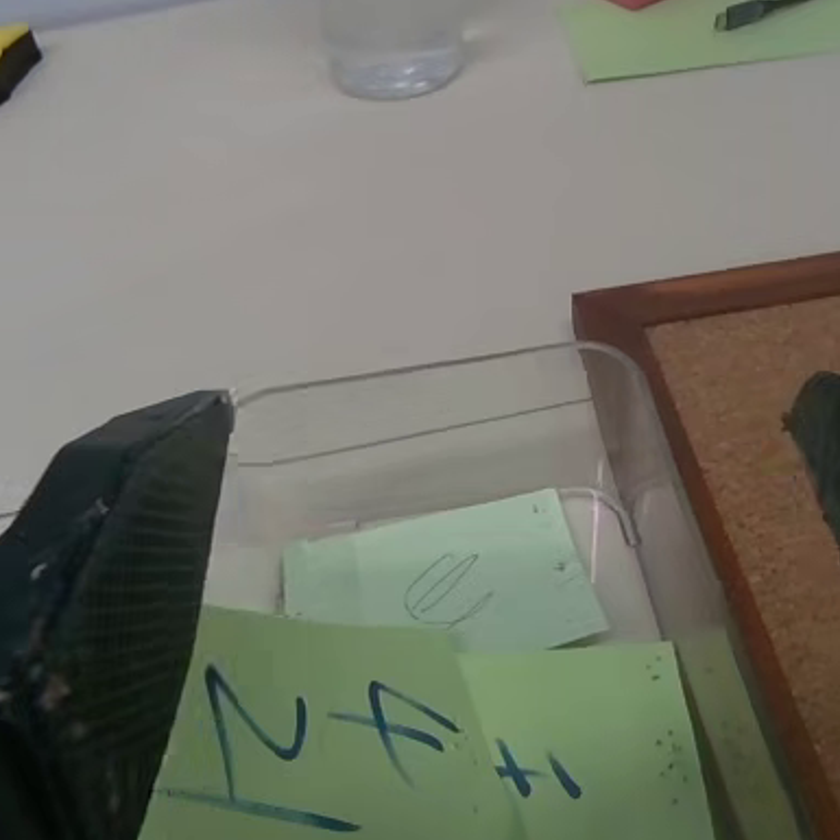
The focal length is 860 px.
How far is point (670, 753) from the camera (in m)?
0.177
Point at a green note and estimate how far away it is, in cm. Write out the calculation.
Location: (590, 729)
Edge pixels: (496, 762), (694, 750)
Size in the image = sqrt((694 - 496)**2 + (762 - 750)**2) = 198 px
Actual size ~ 4.1 cm
Depth = focal length * actual size / size in the image = 860 * 4.1 / 198 = 17.8 cm
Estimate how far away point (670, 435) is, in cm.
23.9
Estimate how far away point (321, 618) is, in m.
0.214
